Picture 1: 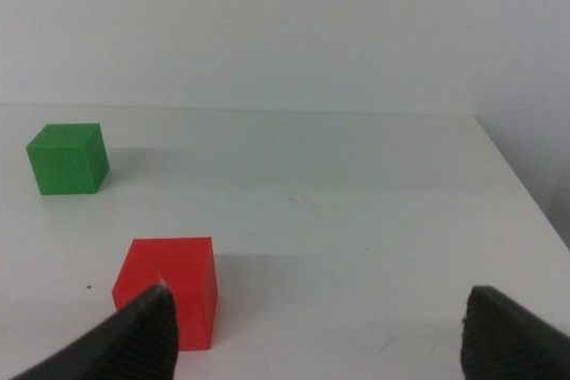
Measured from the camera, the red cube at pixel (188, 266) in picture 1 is 0.286m away.
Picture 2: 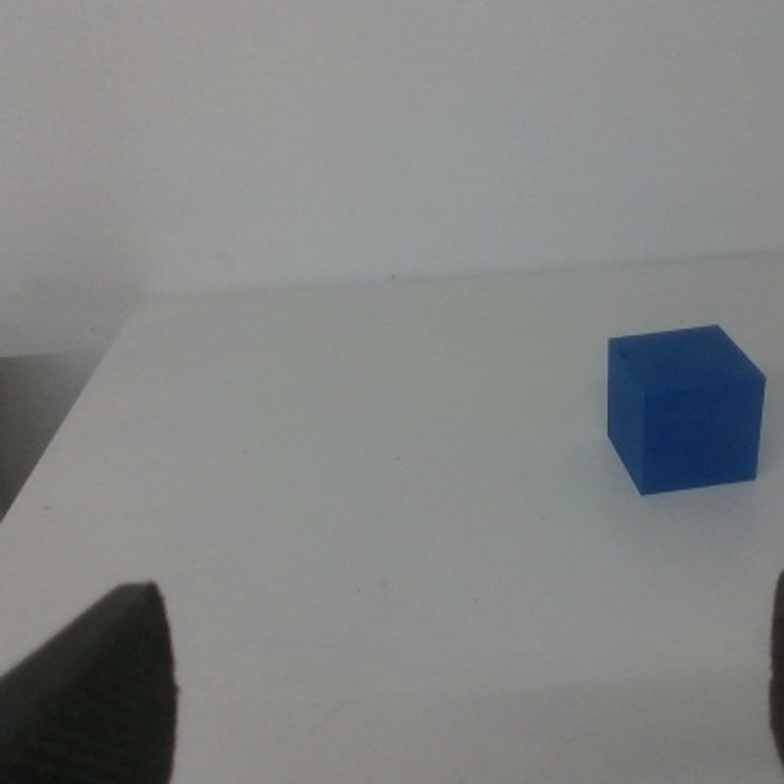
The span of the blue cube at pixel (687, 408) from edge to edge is 0.069m.
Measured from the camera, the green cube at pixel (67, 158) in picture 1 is 0.427m away.
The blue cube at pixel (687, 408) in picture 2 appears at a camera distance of 0.396m.
